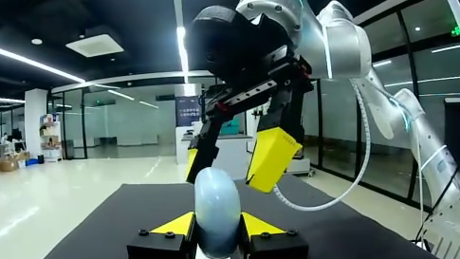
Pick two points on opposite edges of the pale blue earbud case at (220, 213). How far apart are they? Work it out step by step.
Physical span: about 2.5 cm
Edge pixels: (194, 213), (241, 213)
Apparent span = 241 - 194 = 47 px
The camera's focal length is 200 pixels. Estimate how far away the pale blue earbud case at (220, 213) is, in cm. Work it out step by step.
Depth = focal length * physical span / apparent span = 200 * 2.5 / 47 = 10.6 cm
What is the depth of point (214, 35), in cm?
15.8
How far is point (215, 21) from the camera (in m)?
0.148
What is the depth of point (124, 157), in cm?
475.8
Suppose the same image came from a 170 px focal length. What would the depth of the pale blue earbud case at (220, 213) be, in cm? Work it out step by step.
Depth = focal length * physical span / apparent span = 170 * 2.5 / 47 = 9.0 cm
